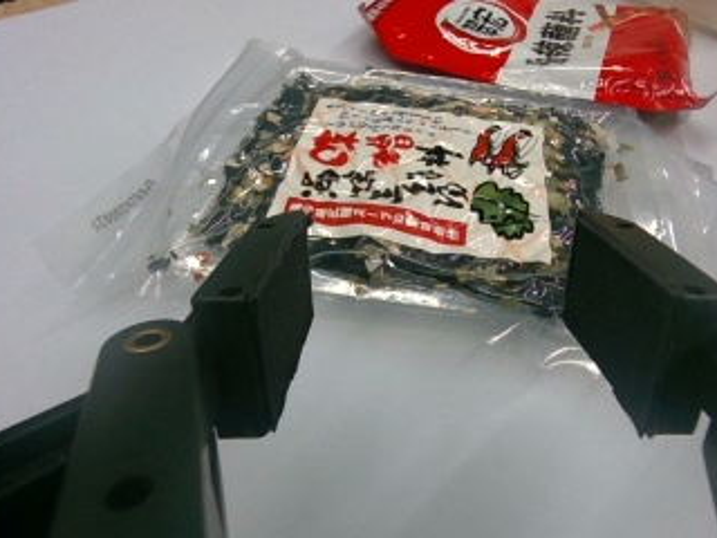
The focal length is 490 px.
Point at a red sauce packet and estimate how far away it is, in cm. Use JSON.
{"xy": [599, 52], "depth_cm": 30.2}
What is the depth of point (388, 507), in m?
0.148
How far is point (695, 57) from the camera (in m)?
0.339
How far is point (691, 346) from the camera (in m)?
0.079
